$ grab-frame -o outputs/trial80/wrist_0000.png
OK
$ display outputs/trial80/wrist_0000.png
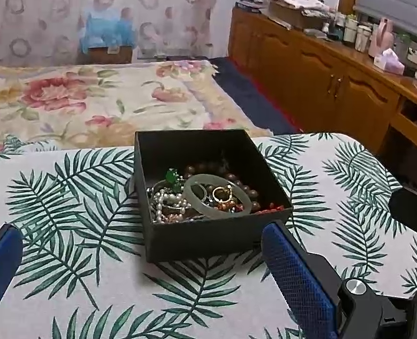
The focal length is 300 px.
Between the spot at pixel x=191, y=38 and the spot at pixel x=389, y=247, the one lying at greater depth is the spot at pixel x=191, y=38.
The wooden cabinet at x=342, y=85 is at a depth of 142 centimeters.
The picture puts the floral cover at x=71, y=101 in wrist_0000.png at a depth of 101 centimeters.
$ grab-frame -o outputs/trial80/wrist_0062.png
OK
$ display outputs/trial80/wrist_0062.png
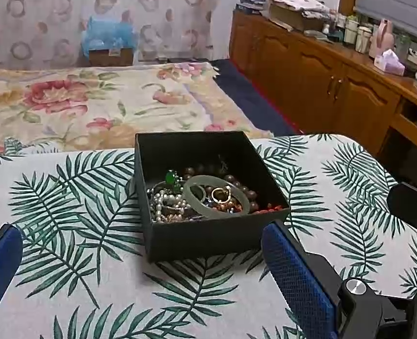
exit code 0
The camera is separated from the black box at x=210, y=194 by 32 centimeters.
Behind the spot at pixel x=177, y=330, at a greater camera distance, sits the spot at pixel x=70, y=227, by 5 centimeters.
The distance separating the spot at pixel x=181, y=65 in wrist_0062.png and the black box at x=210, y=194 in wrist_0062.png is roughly 127 centimeters.
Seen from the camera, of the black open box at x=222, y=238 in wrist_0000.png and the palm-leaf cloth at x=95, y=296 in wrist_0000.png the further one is the black open box.
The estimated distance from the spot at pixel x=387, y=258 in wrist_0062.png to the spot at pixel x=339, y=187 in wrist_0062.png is 13 centimeters.
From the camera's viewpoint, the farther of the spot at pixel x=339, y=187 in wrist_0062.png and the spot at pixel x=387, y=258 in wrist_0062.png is the spot at pixel x=339, y=187 in wrist_0062.png.
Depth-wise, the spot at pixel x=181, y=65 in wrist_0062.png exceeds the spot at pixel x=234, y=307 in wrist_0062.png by 122 centimeters.
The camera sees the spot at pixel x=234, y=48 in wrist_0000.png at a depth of 226 centimeters.
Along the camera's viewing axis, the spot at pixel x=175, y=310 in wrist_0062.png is 23 centimeters out.
